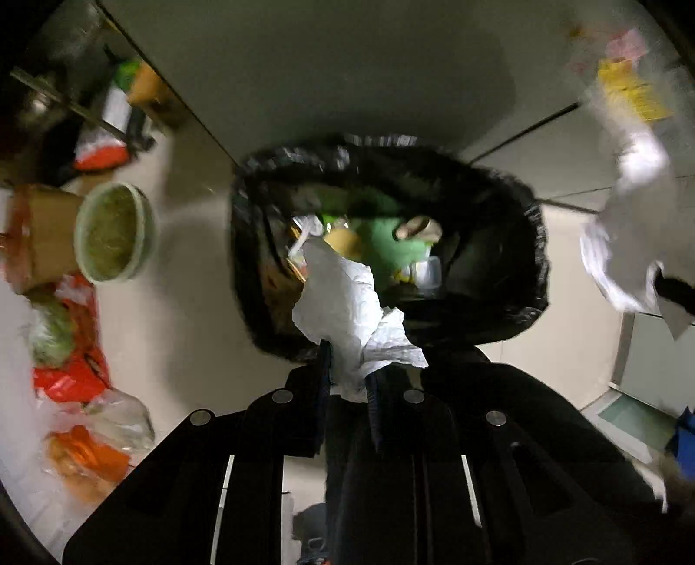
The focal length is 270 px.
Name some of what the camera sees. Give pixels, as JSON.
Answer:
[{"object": "crumpled paper towel", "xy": [343, 296]}, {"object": "open black-lined trash bin", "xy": [532, 244]}]

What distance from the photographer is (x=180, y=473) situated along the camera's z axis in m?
0.05
